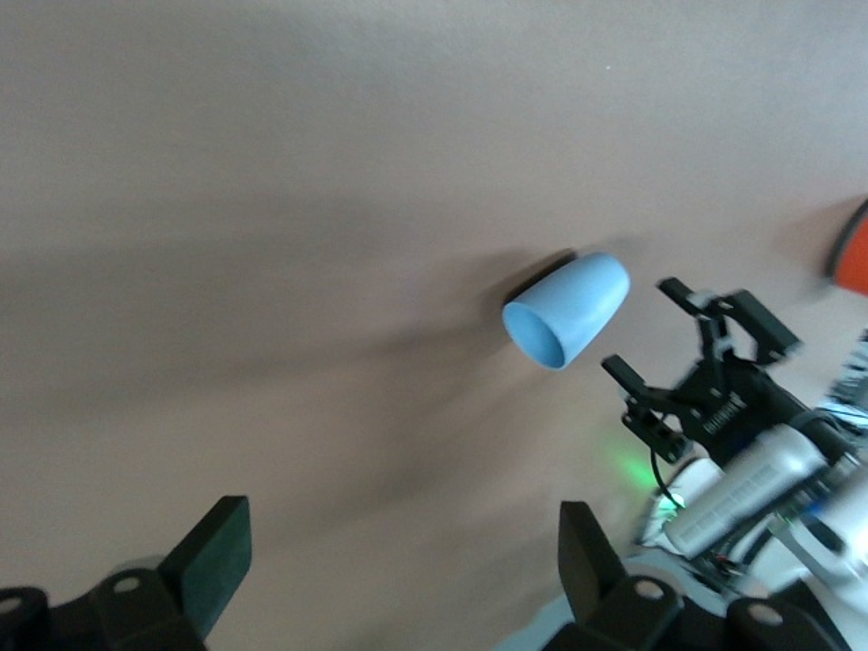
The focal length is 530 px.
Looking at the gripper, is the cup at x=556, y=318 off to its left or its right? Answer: It's right for the cup at x=556, y=318.
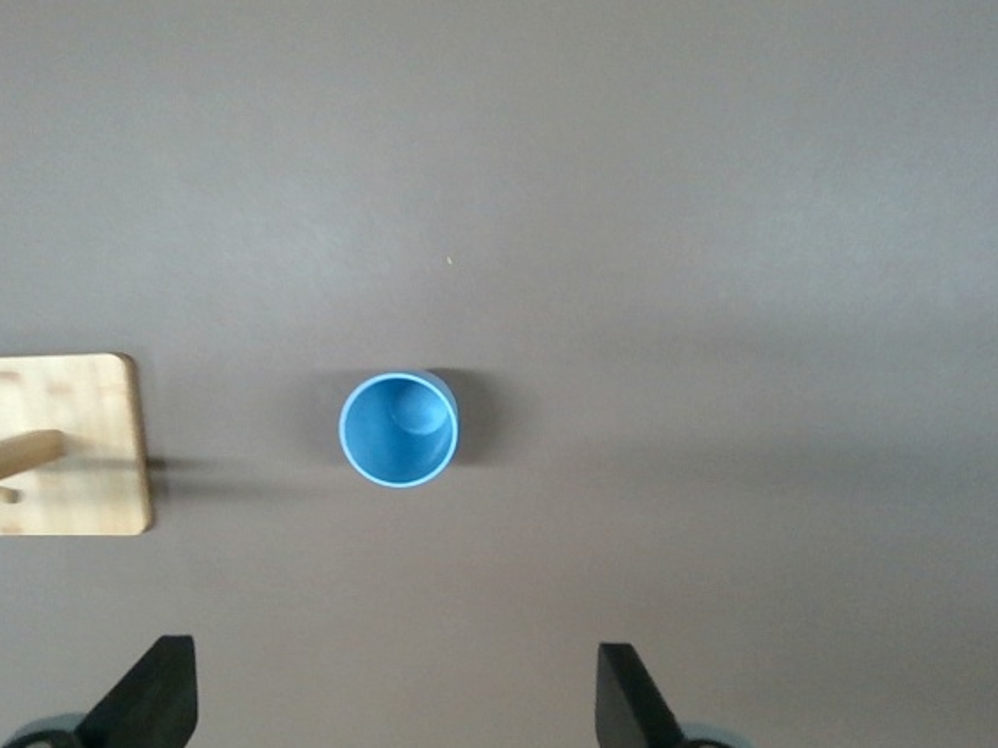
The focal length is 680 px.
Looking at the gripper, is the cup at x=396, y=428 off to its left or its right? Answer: It's left for the cup at x=396, y=428.
